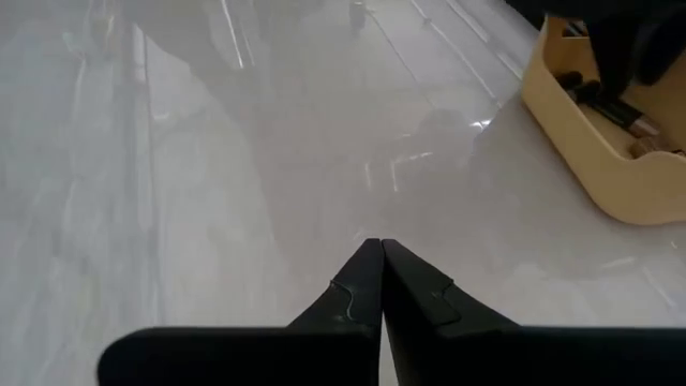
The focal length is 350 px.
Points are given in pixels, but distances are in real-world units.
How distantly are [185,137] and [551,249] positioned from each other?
8.88 inches

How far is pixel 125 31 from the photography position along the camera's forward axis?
26.9 centimetres

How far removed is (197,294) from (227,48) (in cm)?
19.4

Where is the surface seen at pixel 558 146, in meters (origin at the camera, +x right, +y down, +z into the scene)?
(0.141, -0.032, 0.229)

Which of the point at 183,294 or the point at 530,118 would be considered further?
the point at 530,118

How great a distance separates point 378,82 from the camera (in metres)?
0.26

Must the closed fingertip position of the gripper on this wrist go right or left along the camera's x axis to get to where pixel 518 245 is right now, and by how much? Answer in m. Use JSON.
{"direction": "right", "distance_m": 0.086}

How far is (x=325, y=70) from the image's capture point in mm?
266

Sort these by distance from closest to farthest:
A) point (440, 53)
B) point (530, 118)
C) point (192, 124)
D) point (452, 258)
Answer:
point (452, 258) < point (192, 124) < point (530, 118) < point (440, 53)

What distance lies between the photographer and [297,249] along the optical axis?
0.18 metres

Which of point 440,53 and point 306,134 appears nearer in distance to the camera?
point 306,134

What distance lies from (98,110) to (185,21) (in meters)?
0.11

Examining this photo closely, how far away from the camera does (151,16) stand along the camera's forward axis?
284mm

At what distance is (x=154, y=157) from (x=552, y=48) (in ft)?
0.93

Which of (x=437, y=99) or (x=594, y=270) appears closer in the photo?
(x=594, y=270)

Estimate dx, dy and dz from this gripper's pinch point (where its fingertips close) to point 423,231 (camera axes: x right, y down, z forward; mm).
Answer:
(33, 2, 84)

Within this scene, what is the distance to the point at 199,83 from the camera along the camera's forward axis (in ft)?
0.80

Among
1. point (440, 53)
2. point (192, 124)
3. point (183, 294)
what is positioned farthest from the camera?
point (440, 53)

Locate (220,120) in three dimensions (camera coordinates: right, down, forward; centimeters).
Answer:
(-8.2, -4.8, 22.5)

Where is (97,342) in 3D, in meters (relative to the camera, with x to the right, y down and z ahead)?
(-0.105, 0.063, 0.146)

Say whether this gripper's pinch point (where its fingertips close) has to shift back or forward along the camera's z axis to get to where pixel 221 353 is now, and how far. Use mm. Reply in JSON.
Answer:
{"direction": "back", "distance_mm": 74}

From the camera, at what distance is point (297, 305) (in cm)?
16.3

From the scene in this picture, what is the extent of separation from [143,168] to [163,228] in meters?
0.04

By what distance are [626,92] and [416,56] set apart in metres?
0.16

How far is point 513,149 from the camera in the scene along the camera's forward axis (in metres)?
0.24

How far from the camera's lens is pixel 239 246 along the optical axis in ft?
0.58

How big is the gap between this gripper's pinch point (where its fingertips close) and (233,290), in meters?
0.09
